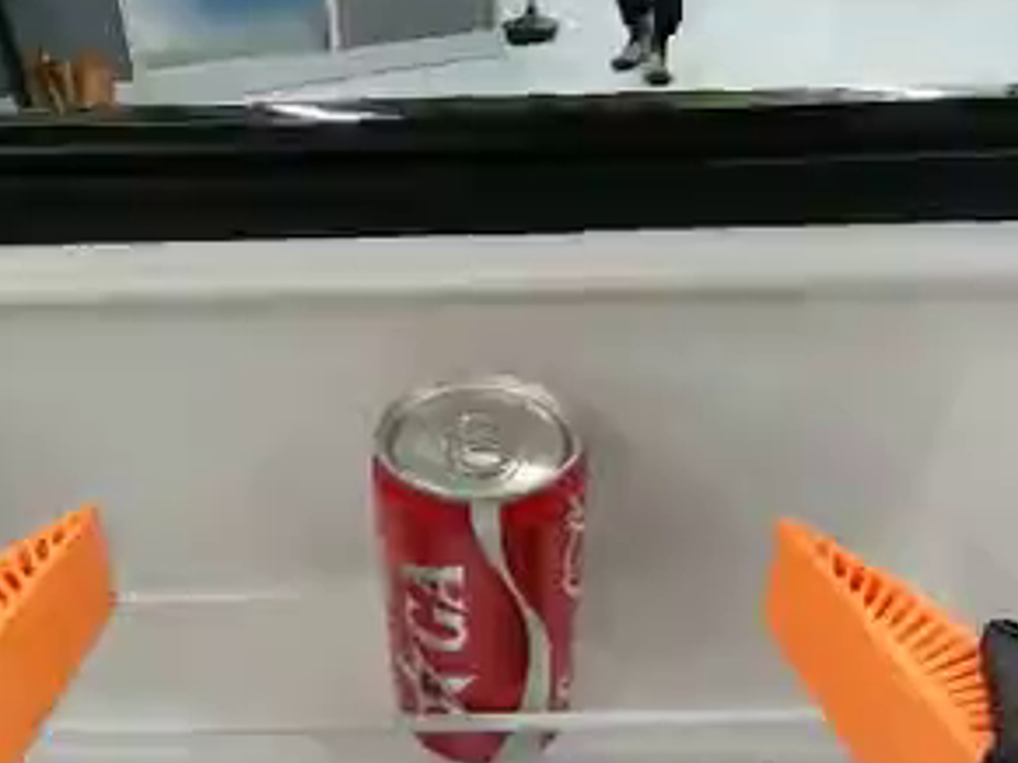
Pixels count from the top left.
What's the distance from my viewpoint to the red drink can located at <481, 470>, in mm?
204
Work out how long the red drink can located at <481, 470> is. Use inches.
3.5
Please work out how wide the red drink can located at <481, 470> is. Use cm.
5.0
